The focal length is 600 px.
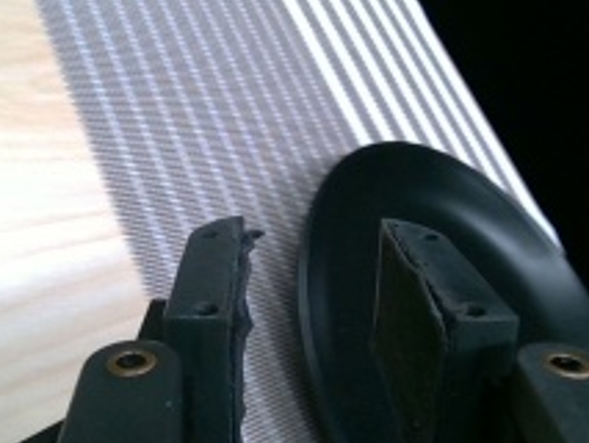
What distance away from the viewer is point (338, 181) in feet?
0.84

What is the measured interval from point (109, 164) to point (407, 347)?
0.16 metres

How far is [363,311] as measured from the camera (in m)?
0.25

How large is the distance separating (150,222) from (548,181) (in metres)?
0.34

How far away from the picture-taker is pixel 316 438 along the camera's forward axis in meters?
0.21

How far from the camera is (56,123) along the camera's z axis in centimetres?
21.4

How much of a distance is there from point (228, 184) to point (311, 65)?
0.372ft

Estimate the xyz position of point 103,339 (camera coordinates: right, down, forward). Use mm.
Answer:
(-60, 37, 185)

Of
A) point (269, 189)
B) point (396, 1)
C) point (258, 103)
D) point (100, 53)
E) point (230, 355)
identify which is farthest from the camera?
point (396, 1)

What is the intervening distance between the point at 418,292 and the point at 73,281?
13.7 cm

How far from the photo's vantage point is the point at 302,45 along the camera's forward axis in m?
0.34

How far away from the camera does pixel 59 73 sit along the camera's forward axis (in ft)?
0.74

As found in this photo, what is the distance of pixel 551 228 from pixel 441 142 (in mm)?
123

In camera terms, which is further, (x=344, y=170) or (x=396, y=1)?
(x=396, y=1)

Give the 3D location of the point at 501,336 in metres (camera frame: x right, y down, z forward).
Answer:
(0.025, 0.014, 0.074)

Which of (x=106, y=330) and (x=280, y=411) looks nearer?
(x=106, y=330)

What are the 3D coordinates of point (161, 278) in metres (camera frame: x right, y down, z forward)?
(-0.047, 0.020, 0.208)

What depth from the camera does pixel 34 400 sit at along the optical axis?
0.16 meters

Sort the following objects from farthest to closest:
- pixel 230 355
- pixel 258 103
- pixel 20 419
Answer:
pixel 258 103 > pixel 20 419 > pixel 230 355

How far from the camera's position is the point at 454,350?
0.242 ft

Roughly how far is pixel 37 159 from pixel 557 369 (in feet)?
0.60

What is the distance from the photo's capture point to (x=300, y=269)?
8.64 inches

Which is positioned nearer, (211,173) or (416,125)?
(211,173)
